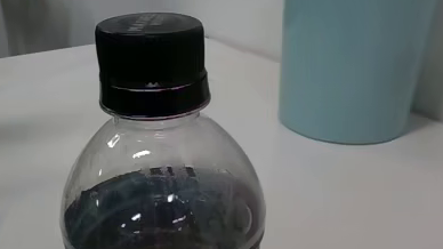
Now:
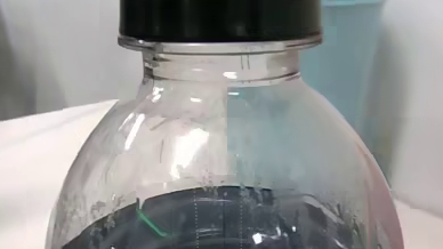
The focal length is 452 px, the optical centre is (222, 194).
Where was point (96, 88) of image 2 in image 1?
hidden
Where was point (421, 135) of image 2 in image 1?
out of view
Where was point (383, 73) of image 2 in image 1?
out of view
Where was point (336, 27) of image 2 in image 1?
out of view
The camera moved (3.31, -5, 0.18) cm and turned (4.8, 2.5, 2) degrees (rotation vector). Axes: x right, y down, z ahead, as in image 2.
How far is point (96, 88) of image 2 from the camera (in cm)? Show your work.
Match in image 1: hidden, so can't triangulate
Estimated depth ≈ 115.3 cm
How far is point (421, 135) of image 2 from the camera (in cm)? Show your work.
Match in image 1: out of view, so can't triangulate
Estimated depth ≈ 49.4 cm
